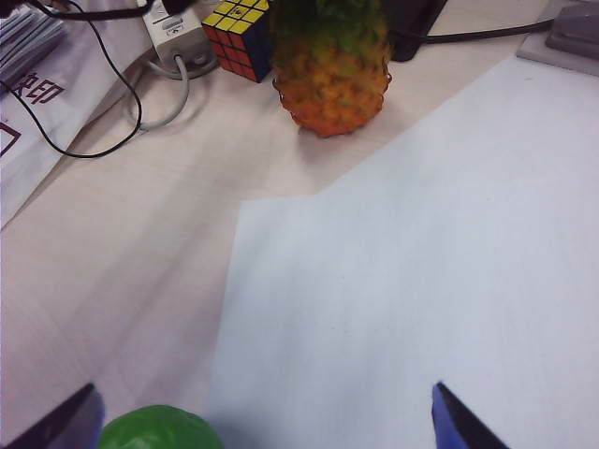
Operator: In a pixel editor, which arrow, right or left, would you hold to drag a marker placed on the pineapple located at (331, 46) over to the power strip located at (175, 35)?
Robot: Left.
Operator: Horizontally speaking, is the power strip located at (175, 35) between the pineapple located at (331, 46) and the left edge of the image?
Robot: Yes.
